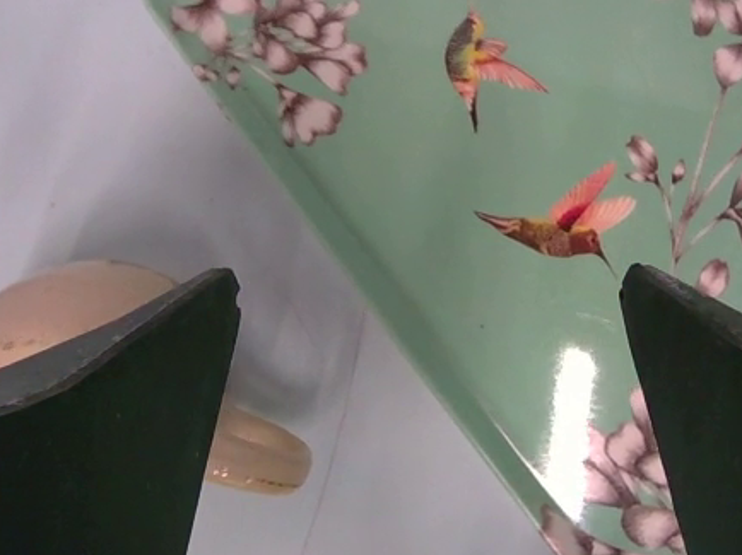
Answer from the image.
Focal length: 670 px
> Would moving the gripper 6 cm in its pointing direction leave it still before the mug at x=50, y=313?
No
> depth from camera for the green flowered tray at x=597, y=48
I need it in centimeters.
32 cm
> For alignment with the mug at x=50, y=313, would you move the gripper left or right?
Left
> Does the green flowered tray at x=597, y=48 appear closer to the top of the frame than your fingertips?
Yes
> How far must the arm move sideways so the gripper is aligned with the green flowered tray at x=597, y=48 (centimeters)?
8 cm to the right
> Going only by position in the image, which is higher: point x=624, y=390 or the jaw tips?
The jaw tips
